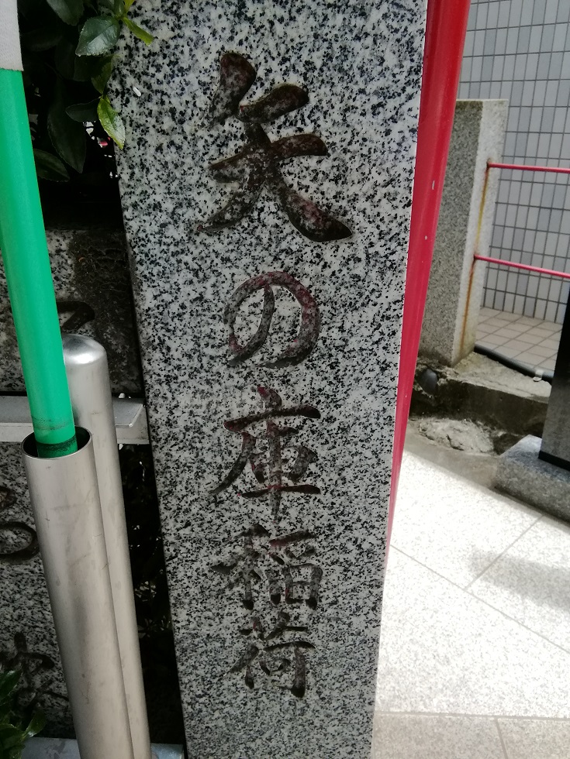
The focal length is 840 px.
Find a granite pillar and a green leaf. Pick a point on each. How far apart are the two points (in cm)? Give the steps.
Granite pillar: pixel (464, 230), depth: about 253.6 cm
Green leaf: pixel (66, 131), depth: about 98.1 cm
Gap in the image plane: about 81.2 cm
Depth gap = 253.6 - 98.1 = 155.5 cm
Distance = sqrt(gap in the image plane^2 + depth gap^2) = sqrt(81.2^2 + 155.5^2) = 175.4 cm
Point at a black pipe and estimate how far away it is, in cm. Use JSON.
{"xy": [515, 364], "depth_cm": 270.0}
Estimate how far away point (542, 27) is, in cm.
291.9
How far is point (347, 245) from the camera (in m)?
0.984
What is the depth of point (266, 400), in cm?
104.5
